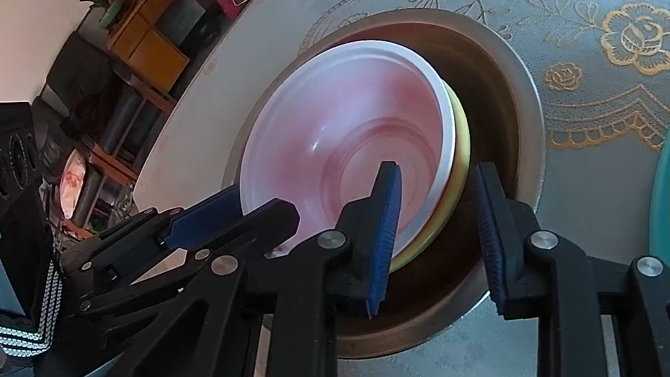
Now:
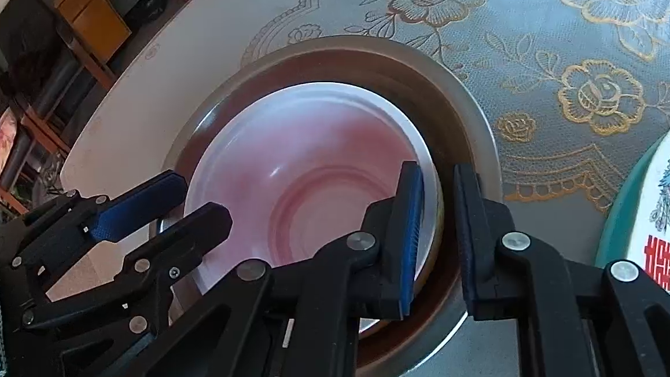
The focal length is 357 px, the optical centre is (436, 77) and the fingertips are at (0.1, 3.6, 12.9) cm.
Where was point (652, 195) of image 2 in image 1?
out of view
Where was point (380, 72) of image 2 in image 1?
[424, 39]
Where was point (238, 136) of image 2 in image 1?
[282, 107]
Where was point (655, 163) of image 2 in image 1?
out of view
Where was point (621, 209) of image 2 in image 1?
out of view
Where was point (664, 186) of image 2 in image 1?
out of view
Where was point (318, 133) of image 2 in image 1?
[359, 90]
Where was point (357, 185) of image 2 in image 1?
[401, 136]
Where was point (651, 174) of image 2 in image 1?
out of view
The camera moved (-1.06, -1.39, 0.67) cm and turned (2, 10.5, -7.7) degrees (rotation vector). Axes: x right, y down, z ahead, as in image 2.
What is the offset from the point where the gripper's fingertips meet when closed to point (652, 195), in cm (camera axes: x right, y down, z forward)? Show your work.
Same point in image 1: out of view, so can't triangulate
Depth ≈ 11.0 cm
Right of the camera ≈ 8.0 cm
Down from the camera ≈ 4.4 cm
From the fingertips = (right, down, depth) - fingertips = (8.0, 4.4, 11.0) - (0.1, 3.6, 12.9) = (7.9, 0.8, -1.9) cm
Between the fingers? no
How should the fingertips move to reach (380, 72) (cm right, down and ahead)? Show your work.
Same point in image 1: (424, 39)
Lens distortion: small
With the camera's turn undone = (424, 39) rotated by (-2, -10.5, 7.7) degrees = (362, 45)
Parallax in y = 45 - 72 = -27 px
Pixels from centre = 45 - 77 = -32 px
Depth = (focal length * move down - pixels from centre * move ahead) / parallax = (357 * (-1.39) - (-32) * 0.67) / (-27) = (-496.23 - (-21.44)) / (-27) = -474.79 / (-27) = 17.6 cm
Right of the camera = (x - centre x) * depth / focal length = (380 - 436) * 17.6 / 357 = -2.8 cm
Down from the camera = (y - centre y) * depth / focal length = (72 - 77) * 17.6 / 357 = -0.2 cm
From the fingertips = (right, down, depth) - fingertips = (-2.8, -0.2, 17.6) - (0.1, 3.6, 12.9) = (-2.9, -3.8, 4.7) cm
Between the fingers? no
